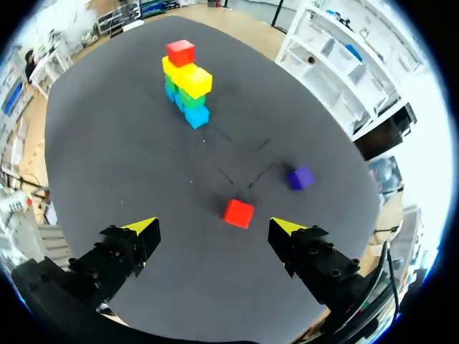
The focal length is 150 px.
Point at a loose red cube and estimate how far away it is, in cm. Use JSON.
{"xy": [239, 212], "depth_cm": 18.4}
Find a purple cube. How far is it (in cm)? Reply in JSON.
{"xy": [301, 178], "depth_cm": 20.8}
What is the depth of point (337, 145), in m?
0.280
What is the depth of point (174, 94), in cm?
23.0
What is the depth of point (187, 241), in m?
0.194
